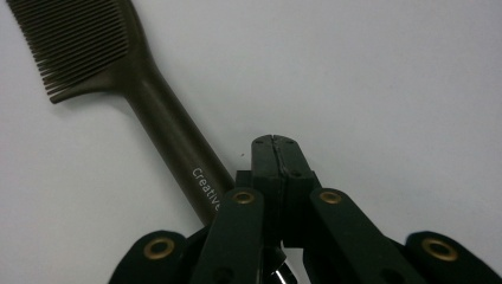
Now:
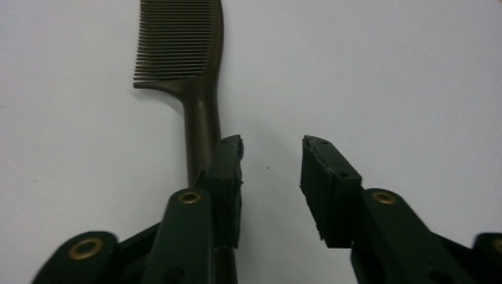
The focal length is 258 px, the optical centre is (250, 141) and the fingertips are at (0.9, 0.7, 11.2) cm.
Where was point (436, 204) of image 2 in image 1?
[455, 176]
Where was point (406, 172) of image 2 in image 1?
[415, 141]
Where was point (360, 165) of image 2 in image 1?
[359, 140]
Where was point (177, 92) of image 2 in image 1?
[108, 86]
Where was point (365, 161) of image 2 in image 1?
[364, 134]
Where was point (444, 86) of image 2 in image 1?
[446, 40]
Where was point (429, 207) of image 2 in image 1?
[447, 181]
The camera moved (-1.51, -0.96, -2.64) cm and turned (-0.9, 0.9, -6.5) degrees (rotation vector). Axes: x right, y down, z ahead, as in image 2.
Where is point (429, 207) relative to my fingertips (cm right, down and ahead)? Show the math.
Same point in image 1: (447, 181)
Lens distortion: small
With the camera's turn undone = (447, 181) rotated by (0.9, -0.9, 6.5) degrees = (435, 198)
Disparity in y = 198 - 207 = -9 px, too small to triangulate
Depth ≈ 16.2 cm
Right of the camera = (x - centre x) × depth / focal length = (429 - 250) × 16.2 / 258 = 11.2 cm
Down from the camera = (y - centre y) × depth / focal length = (207 - 141) × 16.2 / 258 = 4.1 cm
From the fingertips = (right, down, depth) - fingertips = (11.2, 4.1, 16.2) - (0.9, 0.7, 11.2) = (10.3, 3.4, 5.0) cm
Would closing now pinch that exact spot? no
